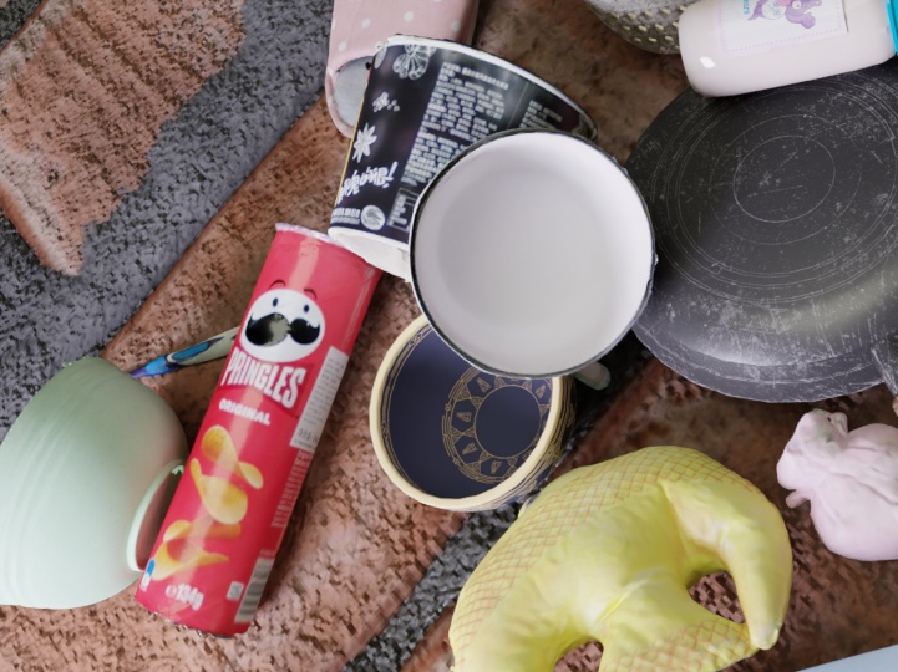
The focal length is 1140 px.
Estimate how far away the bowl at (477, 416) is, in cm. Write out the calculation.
Opposite edges: (373, 382), (558, 461)
Actual span across the line of sight ≈ 10.8 cm
Apparent span = √((558 - 373)² + (461 - 382)²) = 201 px
Depth = focal length · actual span / apparent span = 1140 · 10.8 / 201 = 61.3 cm
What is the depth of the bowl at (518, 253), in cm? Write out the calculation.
Opposite edges: (530, 129), (530, 379)
Actual span across the line of sight ≈ 12.0 cm
Apparent span = 379 - 129 = 250 px
Depth = focal length · actual span / apparent span = 1140 · 12.0 / 250 = 54.7 cm
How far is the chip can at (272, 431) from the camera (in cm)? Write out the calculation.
Opposite edges: (333, 244), (186, 625)
Actual span across the line of sight ≈ 24.1 cm
Apparent span = √((333 - 186)² + (625 - 244)²) = 408 px
Depth = focal length · actual span / apparent span = 1140 · 24.1 / 408 = 67.3 cm
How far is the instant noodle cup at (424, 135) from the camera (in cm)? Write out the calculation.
Opposite edges: (470, 47), (408, 278)
Actual span across the line of sight ≈ 13.3 cm
Apparent span = √((470 - 408)² + (278 - 47)²) = 239 px
Depth = focal length · actual span / apparent span = 1140 · 13.3 / 239 = 63.4 cm
